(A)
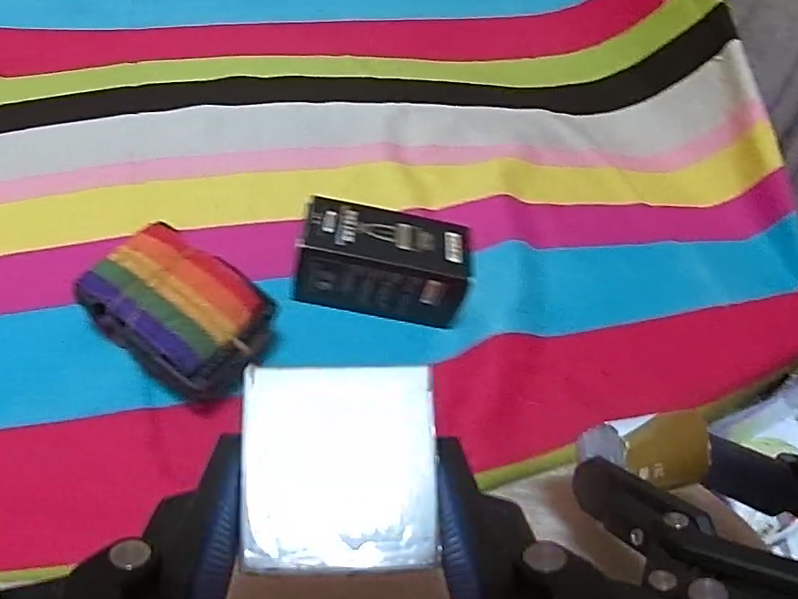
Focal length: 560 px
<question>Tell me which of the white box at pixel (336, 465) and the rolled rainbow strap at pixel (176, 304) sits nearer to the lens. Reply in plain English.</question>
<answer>That would be the white box.</answer>
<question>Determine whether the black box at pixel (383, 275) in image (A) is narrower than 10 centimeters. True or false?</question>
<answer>true</answer>
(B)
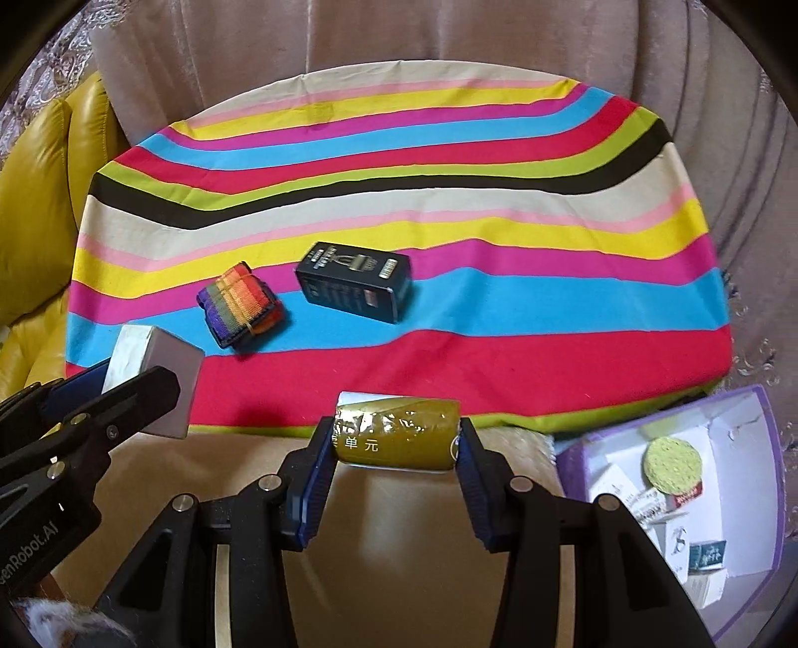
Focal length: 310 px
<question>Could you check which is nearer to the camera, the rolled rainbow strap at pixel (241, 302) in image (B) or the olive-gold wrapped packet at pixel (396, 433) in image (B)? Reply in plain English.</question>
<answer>The olive-gold wrapped packet is closer to the camera.</answer>
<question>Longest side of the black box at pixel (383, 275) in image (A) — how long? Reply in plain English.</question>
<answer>My estimate is 8.0 centimeters.</answer>
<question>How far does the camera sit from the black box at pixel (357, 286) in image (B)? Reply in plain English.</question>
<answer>21.3 centimeters from the camera.</answer>
